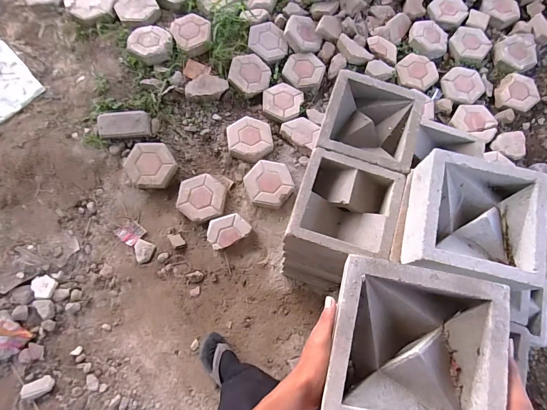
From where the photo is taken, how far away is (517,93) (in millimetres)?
1507

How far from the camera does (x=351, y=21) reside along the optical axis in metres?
1.663

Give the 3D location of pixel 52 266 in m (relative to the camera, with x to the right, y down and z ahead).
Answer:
(-0.889, 0.250, 1.381)

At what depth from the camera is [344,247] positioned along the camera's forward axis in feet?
2.014

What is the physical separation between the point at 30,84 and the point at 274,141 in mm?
1160

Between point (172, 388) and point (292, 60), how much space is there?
5.055 feet

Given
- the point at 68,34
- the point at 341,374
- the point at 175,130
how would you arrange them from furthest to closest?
1. the point at 68,34
2. the point at 175,130
3. the point at 341,374

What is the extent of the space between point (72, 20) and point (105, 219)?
41.53 inches

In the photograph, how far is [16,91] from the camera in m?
1.564

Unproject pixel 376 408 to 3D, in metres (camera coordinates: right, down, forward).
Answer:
(0.125, 0.246, 0.392)

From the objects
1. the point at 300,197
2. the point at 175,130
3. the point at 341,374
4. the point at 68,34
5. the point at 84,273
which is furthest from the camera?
the point at 68,34

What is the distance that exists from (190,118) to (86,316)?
94.4 centimetres

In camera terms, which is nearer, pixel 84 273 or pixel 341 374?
pixel 341 374

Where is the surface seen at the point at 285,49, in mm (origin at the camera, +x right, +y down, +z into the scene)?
(66, -782, 1650)

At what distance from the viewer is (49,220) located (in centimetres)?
142.6

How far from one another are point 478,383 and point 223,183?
1.245 meters

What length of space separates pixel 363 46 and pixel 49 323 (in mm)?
1855

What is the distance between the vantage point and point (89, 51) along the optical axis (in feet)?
5.400

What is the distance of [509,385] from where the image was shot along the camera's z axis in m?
0.366

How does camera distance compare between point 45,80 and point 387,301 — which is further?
point 45,80

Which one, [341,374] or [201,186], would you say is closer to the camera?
[341,374]

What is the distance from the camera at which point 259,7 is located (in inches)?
66.85

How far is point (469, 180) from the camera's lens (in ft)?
1.876
